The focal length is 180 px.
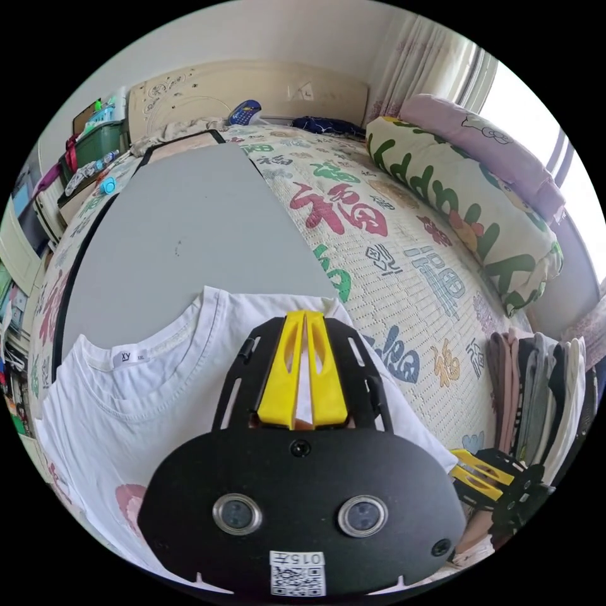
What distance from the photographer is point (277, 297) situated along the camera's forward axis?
28.8 cm

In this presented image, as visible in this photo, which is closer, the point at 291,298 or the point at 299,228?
the point at 291,298

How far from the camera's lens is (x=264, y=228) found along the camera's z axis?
1.248 feet

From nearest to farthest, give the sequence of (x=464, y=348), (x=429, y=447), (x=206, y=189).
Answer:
(x=429, y=447)
(x=464, y=348)
(x=206, y=189)

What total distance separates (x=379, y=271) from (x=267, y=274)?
9.86 inches

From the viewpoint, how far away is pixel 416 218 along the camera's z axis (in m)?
0.588

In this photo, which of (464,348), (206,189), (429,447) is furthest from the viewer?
(206,189)

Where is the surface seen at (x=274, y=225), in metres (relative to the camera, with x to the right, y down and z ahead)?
(-0.075, -0.197, 0.389)

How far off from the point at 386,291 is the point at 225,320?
320mm

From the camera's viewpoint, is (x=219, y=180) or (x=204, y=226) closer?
(x=204, y=226)

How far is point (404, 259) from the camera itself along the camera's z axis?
16.93 inches

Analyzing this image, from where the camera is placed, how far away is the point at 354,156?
88.2 cm

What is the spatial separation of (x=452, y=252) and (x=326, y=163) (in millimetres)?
697

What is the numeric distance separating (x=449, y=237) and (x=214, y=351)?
92.5 centimetres

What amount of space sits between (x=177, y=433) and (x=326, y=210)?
0.589m

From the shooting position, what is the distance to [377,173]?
2.576 ft

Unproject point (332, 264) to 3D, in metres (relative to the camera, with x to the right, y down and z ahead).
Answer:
(0.055, -0.094, 0.363)

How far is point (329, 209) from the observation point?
466 millimetres

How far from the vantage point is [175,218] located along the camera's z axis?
36.2 cm

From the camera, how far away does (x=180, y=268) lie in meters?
0.296

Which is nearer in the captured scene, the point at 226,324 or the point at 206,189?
the point at 226,324

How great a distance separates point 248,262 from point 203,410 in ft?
0.867

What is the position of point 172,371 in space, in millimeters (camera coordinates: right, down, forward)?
(-198, 92, 209)
